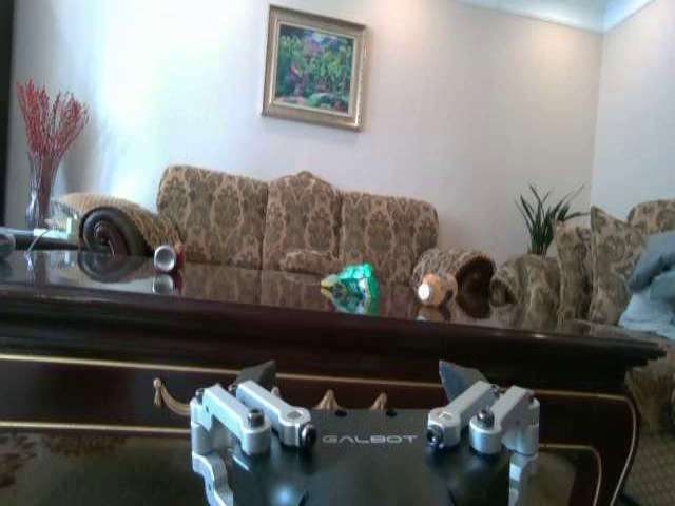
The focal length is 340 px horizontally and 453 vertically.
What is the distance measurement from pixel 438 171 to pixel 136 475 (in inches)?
104.10

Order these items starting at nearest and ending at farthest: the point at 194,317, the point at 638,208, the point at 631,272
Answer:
the point at 194,317, the point at 631,272, the point at 638,208

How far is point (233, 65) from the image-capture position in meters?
2.719

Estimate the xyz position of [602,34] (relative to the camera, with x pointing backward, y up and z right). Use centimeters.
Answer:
(-318.5, 156.9, 245.6)

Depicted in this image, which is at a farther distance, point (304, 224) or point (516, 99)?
point (516, 99)

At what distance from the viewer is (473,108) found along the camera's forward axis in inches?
118.42

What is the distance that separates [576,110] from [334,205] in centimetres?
242.6

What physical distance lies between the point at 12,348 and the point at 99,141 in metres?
2.447

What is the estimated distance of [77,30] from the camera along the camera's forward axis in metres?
2.552

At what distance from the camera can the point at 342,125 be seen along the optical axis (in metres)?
2.836

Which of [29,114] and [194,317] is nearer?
[194,317]

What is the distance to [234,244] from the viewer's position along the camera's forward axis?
7.842 ft

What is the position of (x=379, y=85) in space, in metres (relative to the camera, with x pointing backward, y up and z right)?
(-2.885, 1.088, 0.324)

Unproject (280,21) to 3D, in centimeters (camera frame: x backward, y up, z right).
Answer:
(-274.8, 142.7, -49.0)

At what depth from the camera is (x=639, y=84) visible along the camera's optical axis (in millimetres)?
2810

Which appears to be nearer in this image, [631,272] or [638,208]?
[631,272]

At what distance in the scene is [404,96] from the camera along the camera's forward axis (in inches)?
114.89

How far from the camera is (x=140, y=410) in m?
0.661

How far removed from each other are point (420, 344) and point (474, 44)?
9.617ft

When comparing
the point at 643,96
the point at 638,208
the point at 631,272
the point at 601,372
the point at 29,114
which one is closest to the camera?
the point at 601,372

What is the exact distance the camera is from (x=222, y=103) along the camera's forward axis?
2.713 m

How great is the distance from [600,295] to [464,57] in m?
2.058

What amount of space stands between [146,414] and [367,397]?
17.35 inches
